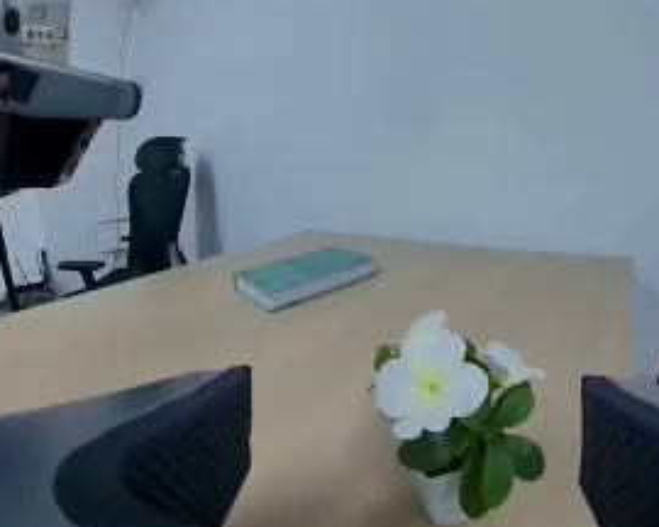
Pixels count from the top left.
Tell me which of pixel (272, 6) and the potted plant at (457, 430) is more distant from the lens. Pixel (272, 6) is further.
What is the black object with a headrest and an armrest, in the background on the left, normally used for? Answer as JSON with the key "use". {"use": "sitting on"}
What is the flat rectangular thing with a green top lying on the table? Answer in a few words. a hardcover book
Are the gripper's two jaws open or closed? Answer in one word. Open
